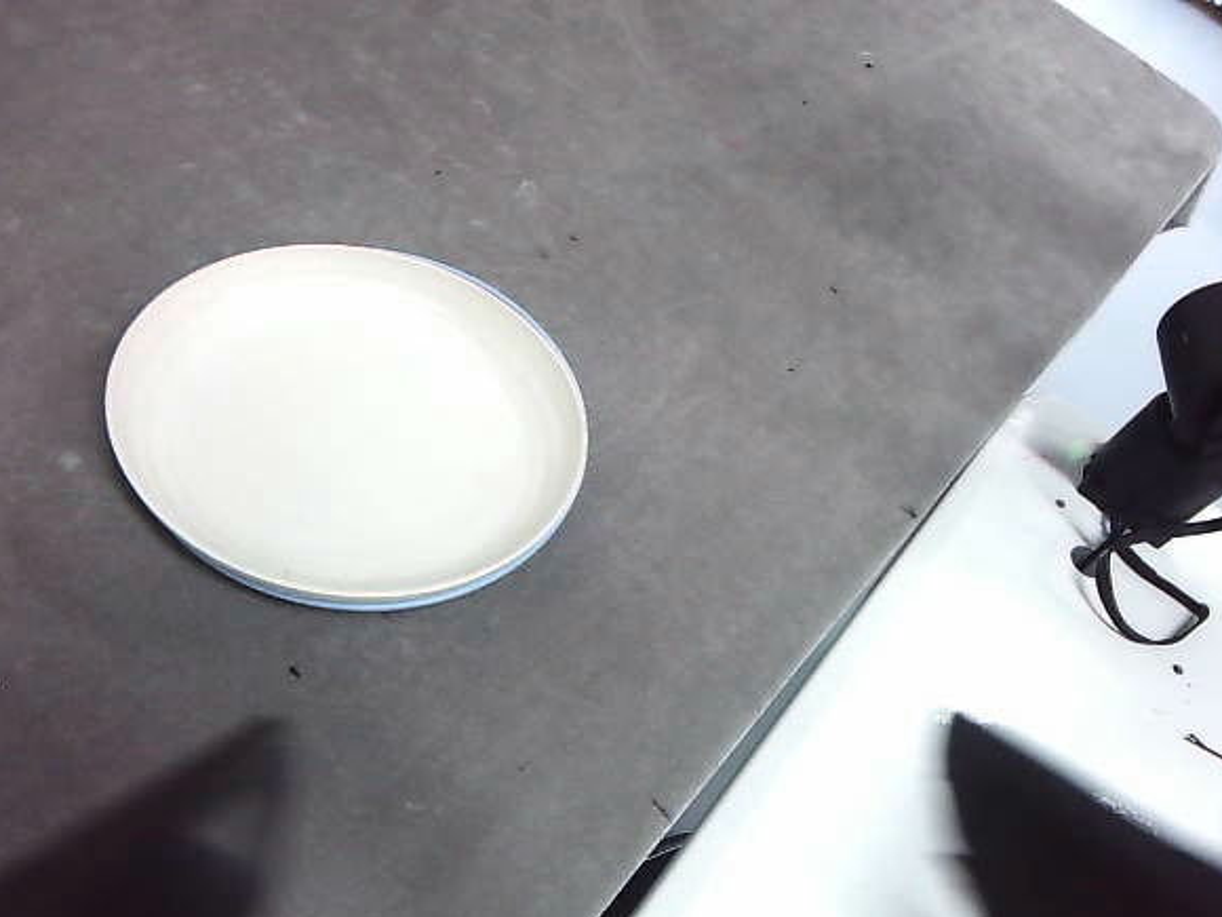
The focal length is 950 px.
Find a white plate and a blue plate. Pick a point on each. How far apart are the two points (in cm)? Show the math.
White plate: at (344, 424), depth ≈ 44.8 cm
Blue plate: at (357, 601), depth ≈ 39.6 cm
Offset in the image plane ≈ 8.0 cm
Depth offset = 44.8 - 39.6 = 5.2 cm
Total distance = sqrt(offset in the image plane^2 + depth offset^2) = sqrt(8.0^2 + 5.2^2) = 9.5 cm
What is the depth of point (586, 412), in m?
0.49
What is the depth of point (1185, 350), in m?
0.46
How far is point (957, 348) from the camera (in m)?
0.59
